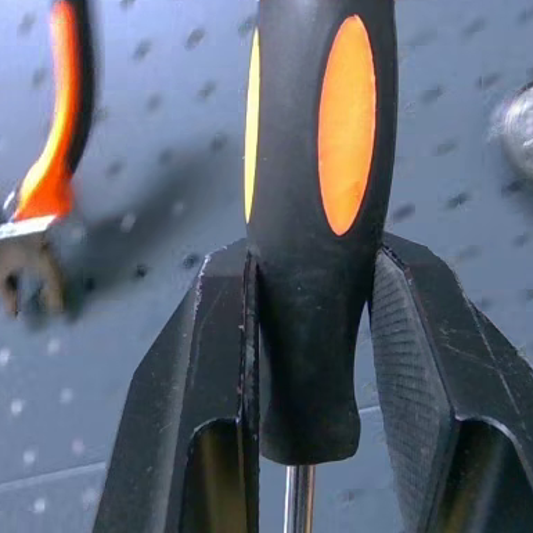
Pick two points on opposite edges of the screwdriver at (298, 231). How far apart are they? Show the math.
Physical size ~ 2.2 cm
Edge pixels: (248, 229), (380, 235)
Size in the image = sqrt((380 - 248)**2 + (235 - 229)**2) = 132 px
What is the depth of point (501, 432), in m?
0.058
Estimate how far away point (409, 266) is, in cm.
8.3
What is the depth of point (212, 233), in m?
0.237
